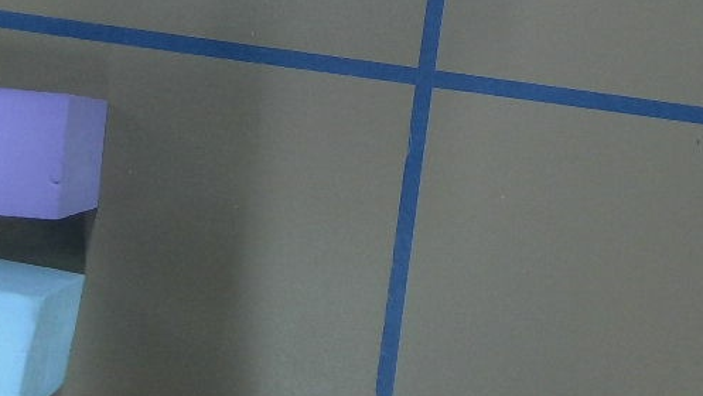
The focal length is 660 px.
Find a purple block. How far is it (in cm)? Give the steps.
Position in the image: (20, 153)
Edges: (12, 215), (24, 91)
Size in pixels = sqrt((24 - 12)^2 + (215 - 91)^2) = 125 px
Real size: about 5.9 cm
Distance from the camera = focal length * real size / size in pixels = 660 * 5.9 / 125 = 31.2 cm
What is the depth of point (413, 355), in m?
0.372
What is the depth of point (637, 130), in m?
0.382
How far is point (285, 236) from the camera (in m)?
0.373
